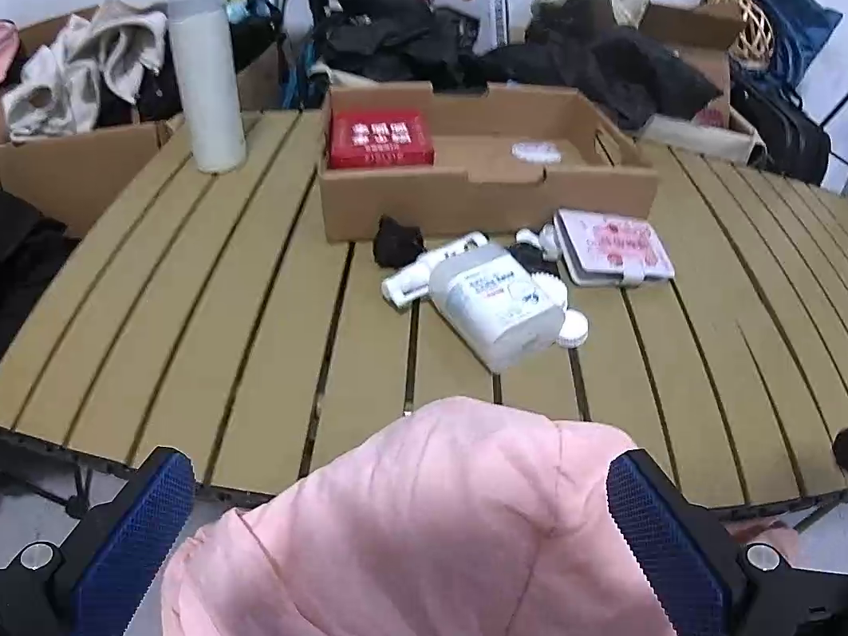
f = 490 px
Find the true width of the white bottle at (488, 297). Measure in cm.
Maybe 8.5 cm.
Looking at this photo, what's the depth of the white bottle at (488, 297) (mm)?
Estimated at 316 mm.
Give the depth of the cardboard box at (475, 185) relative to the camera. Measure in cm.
The camera is 38.7 cm from the cardboard box at (475, 185).
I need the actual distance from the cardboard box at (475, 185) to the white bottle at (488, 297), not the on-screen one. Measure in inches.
That's roughly 4.6 in.
